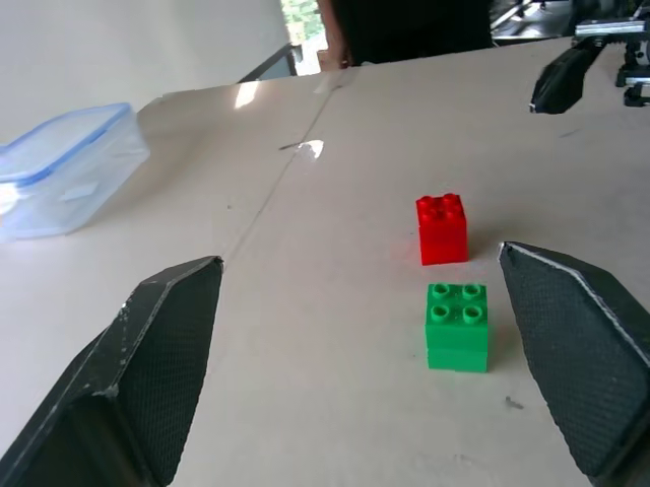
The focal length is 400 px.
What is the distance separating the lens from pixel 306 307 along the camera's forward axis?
0.285 meters

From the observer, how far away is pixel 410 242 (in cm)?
31.2

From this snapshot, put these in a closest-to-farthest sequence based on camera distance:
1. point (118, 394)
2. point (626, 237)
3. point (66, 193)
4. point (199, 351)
point (118, 394) → point (199, 351) → point (626, 237) → point (66, 193)

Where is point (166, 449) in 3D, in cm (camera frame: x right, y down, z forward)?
(-2.8, 3.6, 6.9)

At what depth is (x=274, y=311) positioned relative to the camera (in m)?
0.289

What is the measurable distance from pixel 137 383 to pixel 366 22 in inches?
36.95

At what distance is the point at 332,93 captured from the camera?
0.608 metres

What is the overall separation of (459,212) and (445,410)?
12.9 centimetres

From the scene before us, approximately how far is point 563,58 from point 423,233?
0.459 feet

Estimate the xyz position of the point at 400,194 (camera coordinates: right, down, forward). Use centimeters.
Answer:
(6.8, -4.7, 36.7)

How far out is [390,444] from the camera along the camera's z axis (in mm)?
199

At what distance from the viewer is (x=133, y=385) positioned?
2.42 inches

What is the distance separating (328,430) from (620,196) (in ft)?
0.898

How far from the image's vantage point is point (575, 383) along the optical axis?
0.072 m

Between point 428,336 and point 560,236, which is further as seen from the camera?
point 560,236

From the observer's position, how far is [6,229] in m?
0.486

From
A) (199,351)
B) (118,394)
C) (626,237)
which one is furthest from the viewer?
(626,237)

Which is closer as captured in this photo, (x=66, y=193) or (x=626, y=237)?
(x=626, y=237)

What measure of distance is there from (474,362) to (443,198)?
12.0 cm

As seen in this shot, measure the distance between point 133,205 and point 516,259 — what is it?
1.549 feet

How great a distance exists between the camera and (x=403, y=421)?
0.206 m

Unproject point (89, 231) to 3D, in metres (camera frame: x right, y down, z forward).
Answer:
(-0.266, -0.015, 0.448)

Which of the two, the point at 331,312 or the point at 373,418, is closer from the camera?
the point at 373,418
